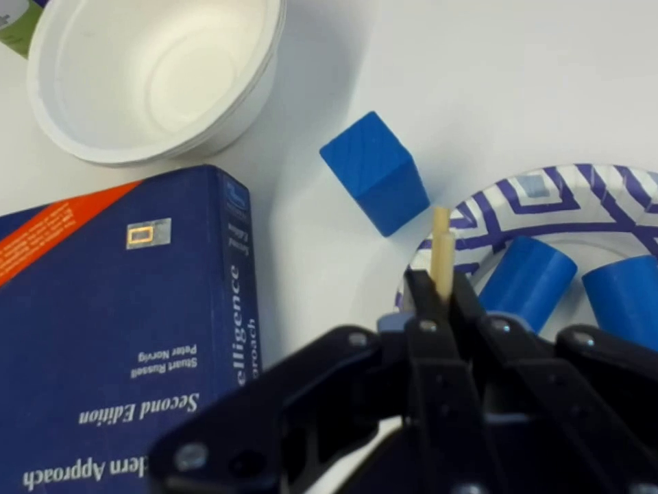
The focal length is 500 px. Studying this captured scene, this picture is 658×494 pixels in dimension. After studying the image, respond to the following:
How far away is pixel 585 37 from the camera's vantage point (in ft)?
0.824

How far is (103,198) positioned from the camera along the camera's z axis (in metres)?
0.263

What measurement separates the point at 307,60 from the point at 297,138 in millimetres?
50

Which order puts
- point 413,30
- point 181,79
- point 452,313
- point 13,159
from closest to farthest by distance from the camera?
point 452,313 < point 413,30 < point 181,79 < point 13,159

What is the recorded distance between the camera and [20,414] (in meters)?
0.242

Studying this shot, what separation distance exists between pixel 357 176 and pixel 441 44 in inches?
4.66

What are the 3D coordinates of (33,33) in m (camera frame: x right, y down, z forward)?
(-0.179, -0.129, 0.310)

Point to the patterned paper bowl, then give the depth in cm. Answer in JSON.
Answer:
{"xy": [602, 179], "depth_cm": 20.3}

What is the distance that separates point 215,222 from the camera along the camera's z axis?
24.2 centimetres

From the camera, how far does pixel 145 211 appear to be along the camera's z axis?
0.253 metres

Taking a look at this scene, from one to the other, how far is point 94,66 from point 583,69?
0.273 metres

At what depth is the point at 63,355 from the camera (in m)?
0.244

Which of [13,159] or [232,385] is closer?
[232,385]

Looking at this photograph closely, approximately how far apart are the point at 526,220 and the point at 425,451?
16.5cm

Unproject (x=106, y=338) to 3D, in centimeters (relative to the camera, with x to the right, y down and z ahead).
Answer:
(-10.4, 4.3, 23.9)

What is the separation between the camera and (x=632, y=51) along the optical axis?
0.242 meters

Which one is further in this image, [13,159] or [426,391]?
[13,159]

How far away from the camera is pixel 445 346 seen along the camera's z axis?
0.383 ft
